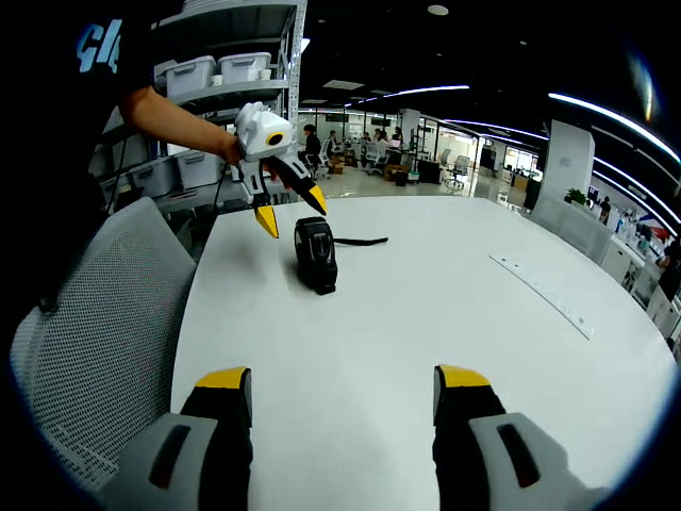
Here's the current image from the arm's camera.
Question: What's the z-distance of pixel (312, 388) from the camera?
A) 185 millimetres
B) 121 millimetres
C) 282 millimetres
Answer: A)

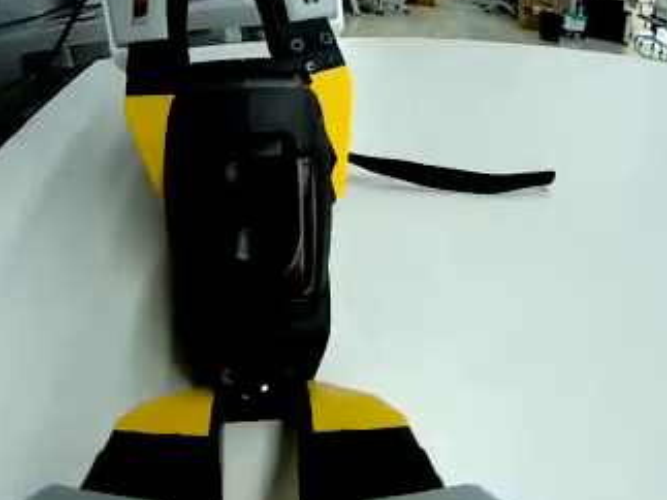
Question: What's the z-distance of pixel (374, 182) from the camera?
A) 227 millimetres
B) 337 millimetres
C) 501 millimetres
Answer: A)

